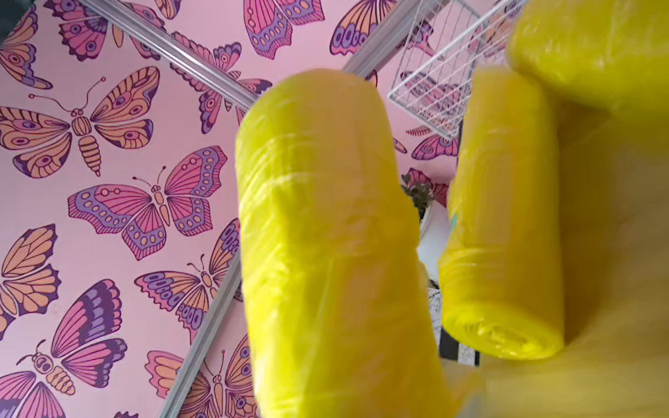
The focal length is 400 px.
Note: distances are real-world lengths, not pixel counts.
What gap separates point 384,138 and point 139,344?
791 millimetres

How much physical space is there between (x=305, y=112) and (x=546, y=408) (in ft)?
0.496

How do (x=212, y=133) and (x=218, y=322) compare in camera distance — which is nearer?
(x=218, y=322)

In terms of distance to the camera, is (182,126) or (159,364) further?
(182,126)

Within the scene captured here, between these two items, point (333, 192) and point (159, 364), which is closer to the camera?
point (333, 192)

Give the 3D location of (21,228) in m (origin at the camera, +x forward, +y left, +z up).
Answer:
(0.707, 0.549, -0.033)

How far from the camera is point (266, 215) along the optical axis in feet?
0.277

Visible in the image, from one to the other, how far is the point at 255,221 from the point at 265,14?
649 millimetres

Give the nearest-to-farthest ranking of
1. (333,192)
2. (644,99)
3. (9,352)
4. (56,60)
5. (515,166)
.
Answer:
(333,192)
(644,99)
(515,166)
(9,352)
(56,60)

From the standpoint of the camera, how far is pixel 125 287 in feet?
2.460

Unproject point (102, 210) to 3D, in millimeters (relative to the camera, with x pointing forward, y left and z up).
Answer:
(757, 436, -4)

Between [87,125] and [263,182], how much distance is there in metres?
0.833

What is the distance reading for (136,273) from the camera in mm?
761

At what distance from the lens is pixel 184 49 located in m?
0.828

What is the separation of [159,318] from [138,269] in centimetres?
9.5

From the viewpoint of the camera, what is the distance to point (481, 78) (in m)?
0.230

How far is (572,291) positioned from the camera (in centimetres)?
17.3

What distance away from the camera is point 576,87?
194 millimetres

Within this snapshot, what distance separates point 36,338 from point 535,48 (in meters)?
0.834

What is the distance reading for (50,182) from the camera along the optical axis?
0.735 meters

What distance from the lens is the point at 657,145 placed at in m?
0.169

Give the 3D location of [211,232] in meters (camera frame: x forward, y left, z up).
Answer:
(0.822, 0.254, -0.047)

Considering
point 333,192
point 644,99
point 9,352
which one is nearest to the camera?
point 333,192
